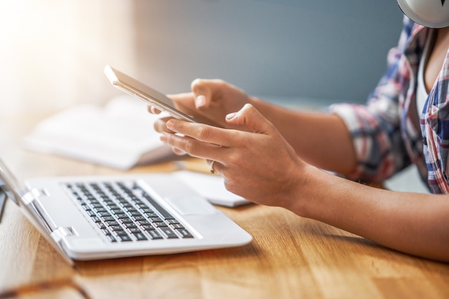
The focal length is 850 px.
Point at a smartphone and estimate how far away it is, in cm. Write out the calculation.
Position in the image: (145, 93)
Endpoints: (105, 70), (198, 122)
Span in pixels = sqrt((198 - 105)**2 + (122 - 70)**2) = 107 px
Actual span ~ 15.1 cm
Depth = focal length * actual span / span in pixels = 850 * 15.1 / 107 = 120.0 cm
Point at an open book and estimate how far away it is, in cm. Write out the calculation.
Position in the image: (102, 134)
Endpoints: (30, 133), (169, 147)
Span in pixels = sqrt((169 - 30)**2 + (147 - 133)**2) = 140 px
Actual span ~ 27.7 cm
Depth = focal length * actual span / span in pixels = 850 * 27.7 / 140 = 168.2 cm
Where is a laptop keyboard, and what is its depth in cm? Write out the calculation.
Position in the image: (127, 212)
Endpoints: (65, 185), (193, 236)
Span in pixels = sqrt((193 - 65)**2 + (236 - 185)**2) = 138 px
Actual span ~ 19.6 cm
Depth = focal length * actual span / span in pixels = 850 * 19.6 / 138 = 120.7 cm
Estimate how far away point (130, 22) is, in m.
2.261
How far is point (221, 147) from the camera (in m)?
1.206
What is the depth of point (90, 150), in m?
1.622
